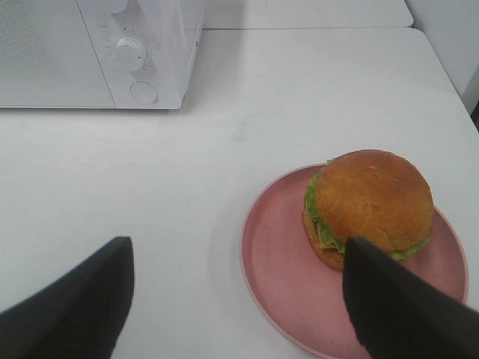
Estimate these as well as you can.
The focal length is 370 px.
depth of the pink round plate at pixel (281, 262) around 14.6 inches
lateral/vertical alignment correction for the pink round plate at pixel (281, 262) 1.8 inches to the right, 5.9 inches down
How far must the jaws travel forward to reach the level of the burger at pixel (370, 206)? around 6.6 inches
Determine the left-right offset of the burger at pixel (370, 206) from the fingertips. 4.3 inches to the right
